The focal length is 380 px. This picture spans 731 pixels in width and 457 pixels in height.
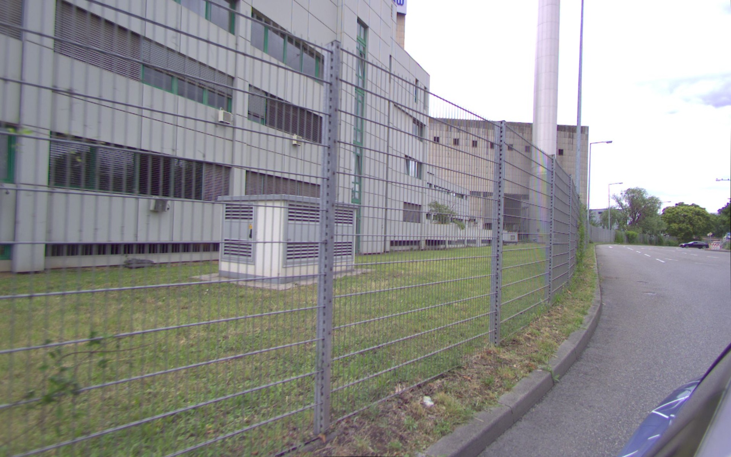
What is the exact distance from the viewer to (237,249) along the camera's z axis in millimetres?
8607

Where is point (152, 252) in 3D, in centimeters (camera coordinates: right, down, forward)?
(-803, 104, 1457)

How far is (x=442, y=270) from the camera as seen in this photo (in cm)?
1024

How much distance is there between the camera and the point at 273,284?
298 inches

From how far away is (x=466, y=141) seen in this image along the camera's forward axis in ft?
12.1

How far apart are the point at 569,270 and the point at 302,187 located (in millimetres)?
15977

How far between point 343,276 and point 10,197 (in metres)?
10.0

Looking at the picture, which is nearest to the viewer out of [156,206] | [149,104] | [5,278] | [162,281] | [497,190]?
[149,104]

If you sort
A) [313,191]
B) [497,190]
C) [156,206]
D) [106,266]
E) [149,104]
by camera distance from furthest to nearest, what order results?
[313,191] → [156,206] → [106,266] → [497,190] → [149,104]

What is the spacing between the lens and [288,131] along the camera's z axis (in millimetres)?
2245

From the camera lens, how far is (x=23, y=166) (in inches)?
429

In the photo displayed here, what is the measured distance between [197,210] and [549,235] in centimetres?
1387

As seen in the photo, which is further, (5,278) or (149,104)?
(5,278)

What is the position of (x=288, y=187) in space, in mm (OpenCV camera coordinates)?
(-3959, -1920, 20751)

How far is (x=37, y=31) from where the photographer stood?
58.7 inches

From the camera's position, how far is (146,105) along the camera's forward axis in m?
1.73

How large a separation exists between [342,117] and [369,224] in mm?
23996

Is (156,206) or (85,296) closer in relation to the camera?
(85,296)

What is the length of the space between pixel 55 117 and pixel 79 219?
310 centimetres

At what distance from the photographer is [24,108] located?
429 inches

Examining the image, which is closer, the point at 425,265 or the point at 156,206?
the point at 425,265

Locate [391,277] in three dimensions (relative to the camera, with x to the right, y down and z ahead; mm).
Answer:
(735, 1203, 8954)

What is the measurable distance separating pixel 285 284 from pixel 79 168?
9.62m
